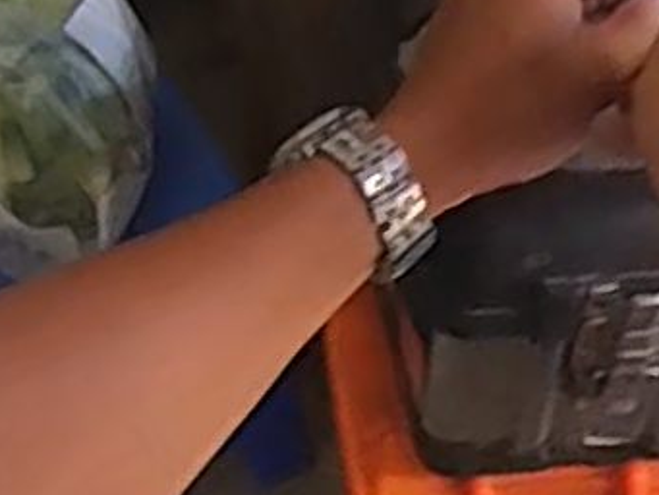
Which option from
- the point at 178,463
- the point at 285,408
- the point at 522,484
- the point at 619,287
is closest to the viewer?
the point at 178,463

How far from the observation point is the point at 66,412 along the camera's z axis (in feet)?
1.275

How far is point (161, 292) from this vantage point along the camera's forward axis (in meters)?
0.411

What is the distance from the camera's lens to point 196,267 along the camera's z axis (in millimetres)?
421

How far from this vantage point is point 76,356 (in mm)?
393

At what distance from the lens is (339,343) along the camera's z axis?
2.284 ft

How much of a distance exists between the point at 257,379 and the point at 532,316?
15.3 centimetres

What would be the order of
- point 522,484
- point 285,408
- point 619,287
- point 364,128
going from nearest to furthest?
point 364,128
point 619,287
point 522,484
point 285,408

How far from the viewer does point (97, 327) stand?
398mm

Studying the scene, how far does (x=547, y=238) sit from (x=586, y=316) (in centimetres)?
3.9

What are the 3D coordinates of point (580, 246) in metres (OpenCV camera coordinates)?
(0.103, 0.000, 0.524)

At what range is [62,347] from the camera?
15.40 inches

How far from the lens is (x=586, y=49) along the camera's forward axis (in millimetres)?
470

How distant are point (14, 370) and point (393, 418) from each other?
0.316 m

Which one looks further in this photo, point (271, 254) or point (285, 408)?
point (285, 408)

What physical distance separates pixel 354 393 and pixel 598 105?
10.31 inches

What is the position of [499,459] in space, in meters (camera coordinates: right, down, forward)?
(0.082, 0.103, 0.619)

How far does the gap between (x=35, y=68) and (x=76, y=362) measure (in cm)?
29.8

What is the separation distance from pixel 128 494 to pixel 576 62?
0.741 ft

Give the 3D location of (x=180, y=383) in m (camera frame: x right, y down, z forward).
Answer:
(-0.049, 0.045, 0.411)

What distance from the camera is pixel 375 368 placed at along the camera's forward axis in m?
0.683

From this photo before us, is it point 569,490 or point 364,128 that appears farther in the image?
point 569,490

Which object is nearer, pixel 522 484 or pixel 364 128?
pixel 364 128
